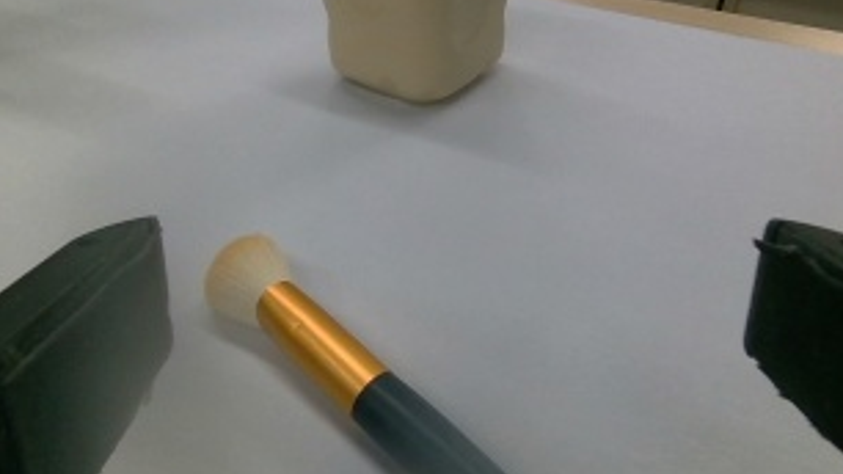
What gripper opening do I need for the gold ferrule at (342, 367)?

1.5 cm

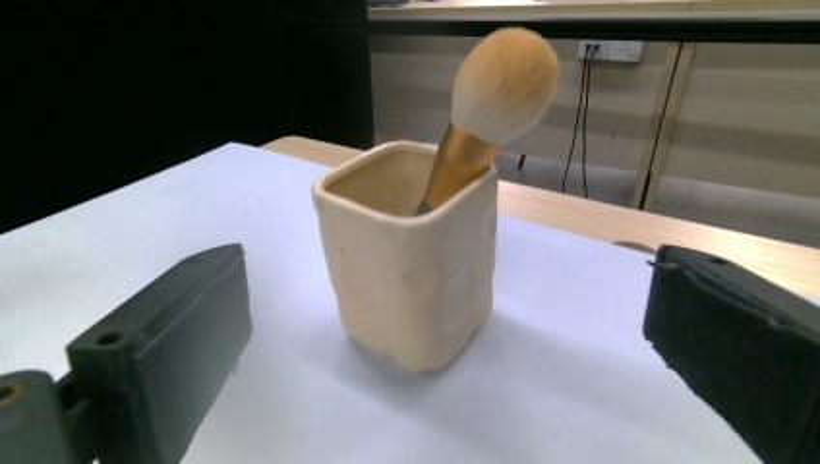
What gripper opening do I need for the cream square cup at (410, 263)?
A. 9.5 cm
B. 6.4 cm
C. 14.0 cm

A. 9.5 cm

